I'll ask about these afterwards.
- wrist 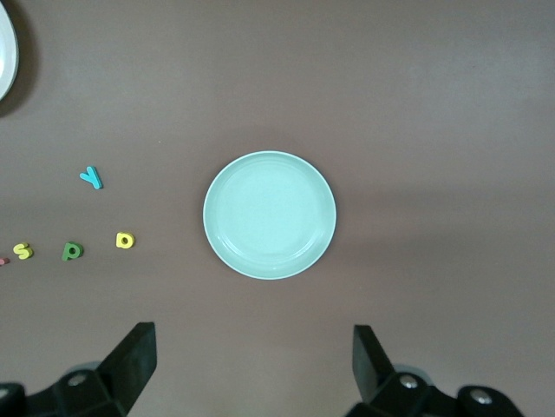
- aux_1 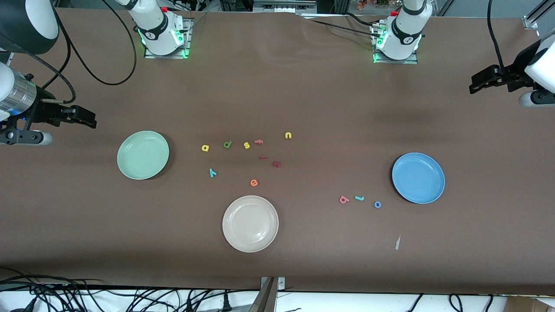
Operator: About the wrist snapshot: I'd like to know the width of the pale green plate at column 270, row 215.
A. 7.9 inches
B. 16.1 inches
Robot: A. 7.9 inches
